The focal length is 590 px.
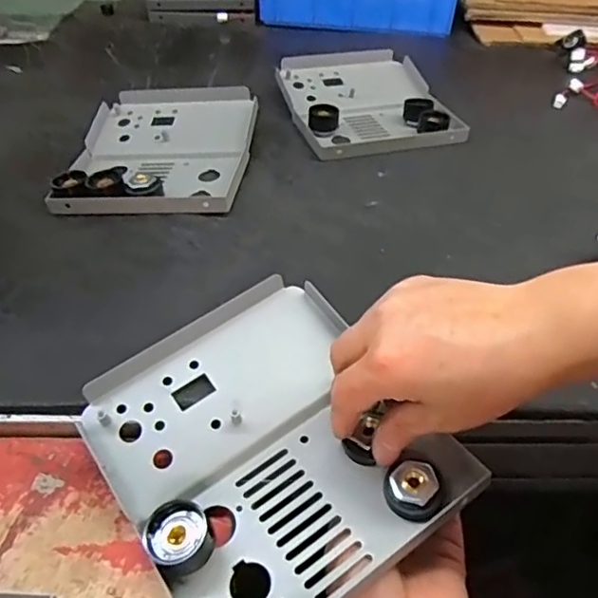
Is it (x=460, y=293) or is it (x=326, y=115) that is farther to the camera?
(x=326, y=115)

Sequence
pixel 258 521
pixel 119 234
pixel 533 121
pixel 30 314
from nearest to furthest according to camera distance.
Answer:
pixel 258 521
pixel 30 314
pixel 119 234
pixel 533 121

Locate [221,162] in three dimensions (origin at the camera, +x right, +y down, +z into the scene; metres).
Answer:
(-0.071, -0.124, 0.542)

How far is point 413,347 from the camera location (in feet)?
0.837

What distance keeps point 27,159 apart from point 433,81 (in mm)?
442

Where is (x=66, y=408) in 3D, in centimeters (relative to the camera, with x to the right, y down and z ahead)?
(-13.5, 6.4, 34.5)

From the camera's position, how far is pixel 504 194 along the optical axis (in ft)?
1.724

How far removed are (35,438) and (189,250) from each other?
0.169 metres

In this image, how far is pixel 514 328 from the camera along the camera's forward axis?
0.252 metres

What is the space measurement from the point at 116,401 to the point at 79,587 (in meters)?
0.096

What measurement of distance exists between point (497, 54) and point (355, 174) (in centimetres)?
39.2

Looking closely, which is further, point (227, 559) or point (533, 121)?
point (533, 121)

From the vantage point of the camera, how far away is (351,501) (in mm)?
301

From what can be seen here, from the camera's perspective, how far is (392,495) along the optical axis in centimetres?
29.5

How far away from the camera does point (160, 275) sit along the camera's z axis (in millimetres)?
425

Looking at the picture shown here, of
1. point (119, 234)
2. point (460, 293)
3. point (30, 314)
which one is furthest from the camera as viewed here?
point (119, 234)

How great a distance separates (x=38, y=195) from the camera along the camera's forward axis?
0.524 metres

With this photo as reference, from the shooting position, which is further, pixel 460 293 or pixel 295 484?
pixel 295 484

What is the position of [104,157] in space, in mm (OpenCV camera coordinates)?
(-186, -136, 570)

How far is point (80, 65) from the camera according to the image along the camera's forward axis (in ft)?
2.557

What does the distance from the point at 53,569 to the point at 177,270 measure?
0.207 m

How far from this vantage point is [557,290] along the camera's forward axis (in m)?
0.256

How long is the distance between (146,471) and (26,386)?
0.318 feet
